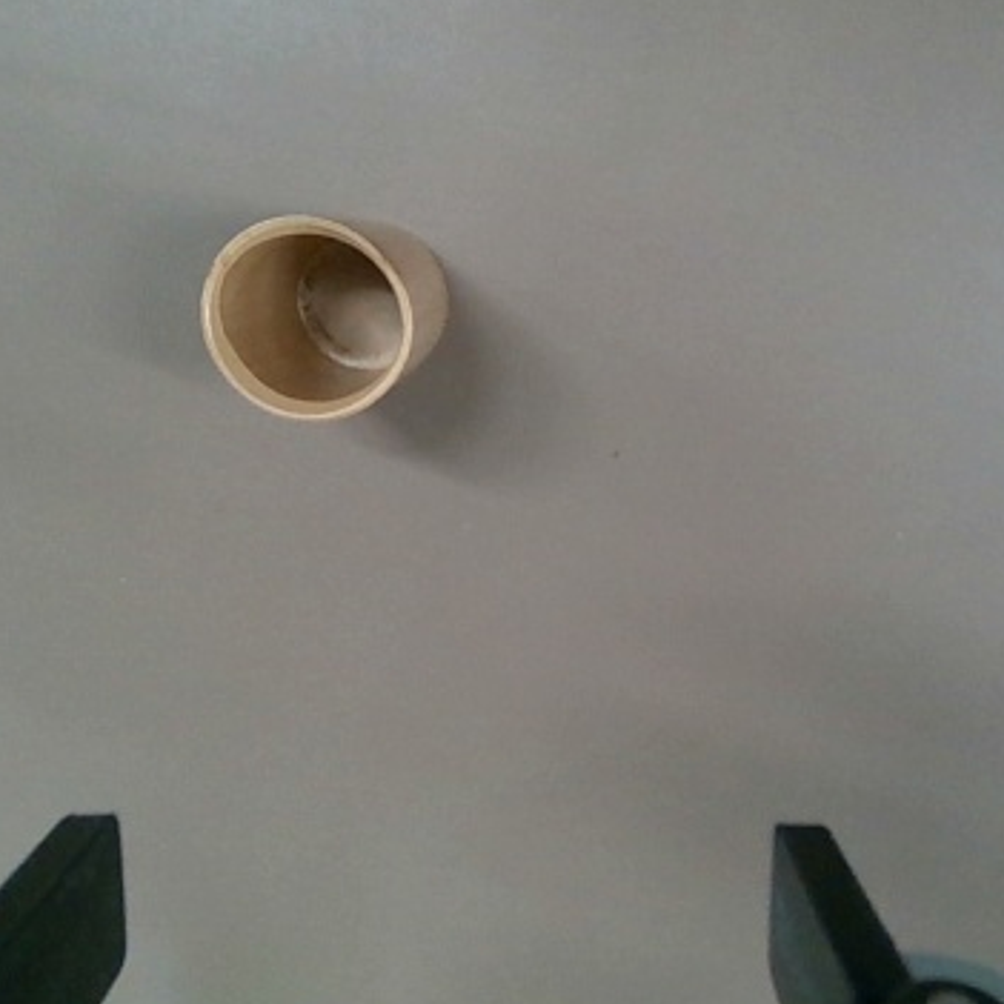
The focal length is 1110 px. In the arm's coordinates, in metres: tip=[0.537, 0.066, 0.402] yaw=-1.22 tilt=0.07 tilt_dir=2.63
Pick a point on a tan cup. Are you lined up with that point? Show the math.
Tan cup: pixel (324, 310)
Spot straight below the gripper: (542, 435)
Error right in the image: about -0.105 m
Error up in the image: about 0.064 m
Image right, in the arm's axes = (cos(yaw), sin(yaw)) = (cos(-1.22), sin(-1.22)) = (0.344, -0.939)
Image up, in the arm's axes = (-sin(yaw), cos(yaw)) = (0.939, 0.344)
Move = error right * image right + error up * image up = -0.105 * (0.344, -0.939) + 0.064 * (0.939, 0.344) = (0.024, 0.121) m
Goal = tip + move = (0.537, 0.066) + (0.024, 0.121) = (0.561, 0.187) m
Length of the move = sqrt(0.024^2 + 0.121^2) = 0.123 m
Lined up (within 0.02 m)? 0.123 >= 0.02, so no
